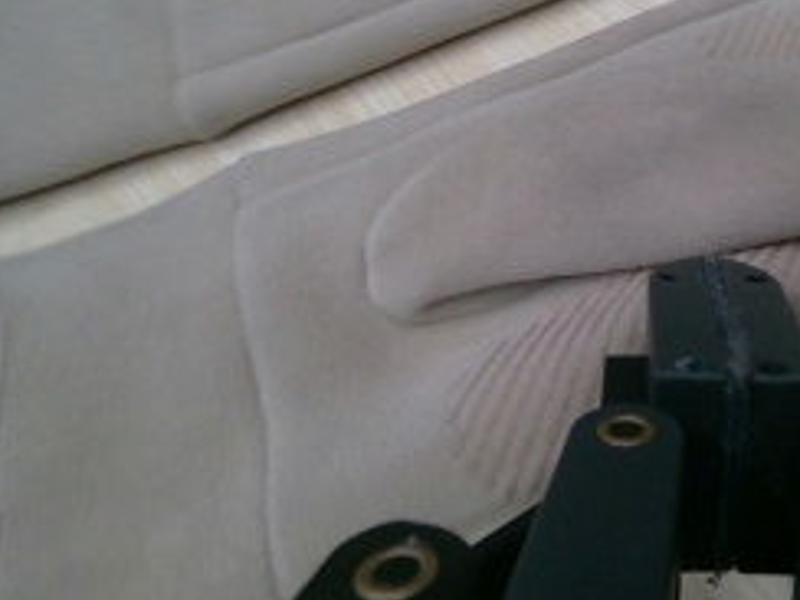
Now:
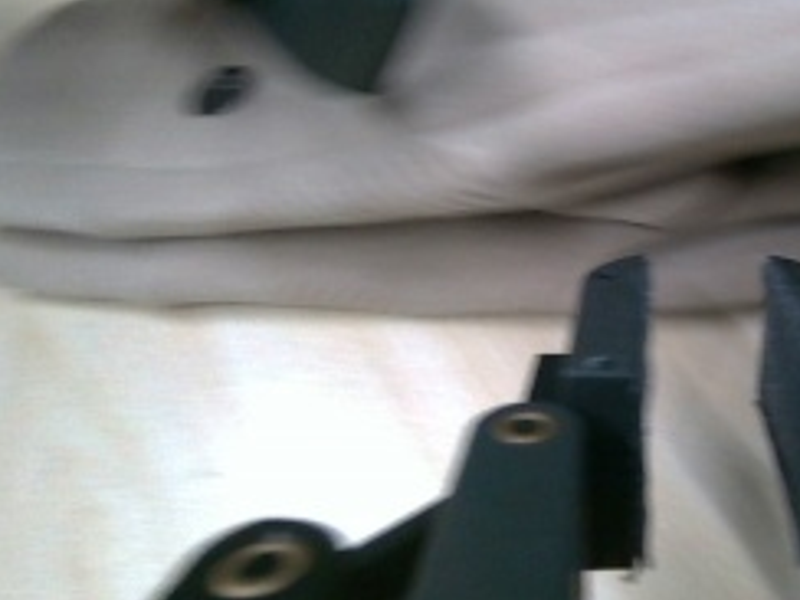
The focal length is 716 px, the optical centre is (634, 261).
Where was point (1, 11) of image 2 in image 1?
out of view
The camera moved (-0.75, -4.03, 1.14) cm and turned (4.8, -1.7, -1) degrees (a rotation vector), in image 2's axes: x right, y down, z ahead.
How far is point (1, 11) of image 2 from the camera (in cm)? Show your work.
In image 1: out of view, so can't triangulate
Depth by eye: about 24.0 cm
